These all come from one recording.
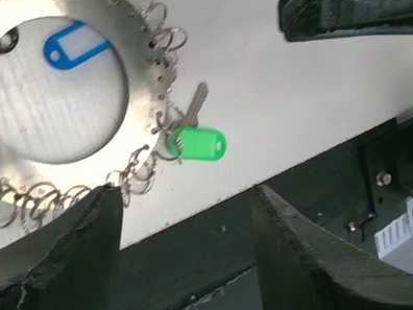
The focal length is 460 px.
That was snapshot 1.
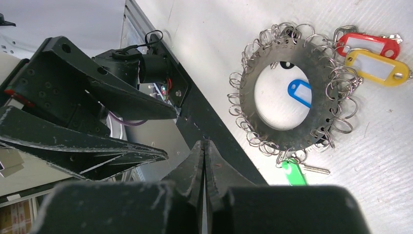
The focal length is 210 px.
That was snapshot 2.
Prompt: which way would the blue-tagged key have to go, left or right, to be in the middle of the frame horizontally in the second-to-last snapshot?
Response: right

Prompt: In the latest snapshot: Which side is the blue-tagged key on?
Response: right

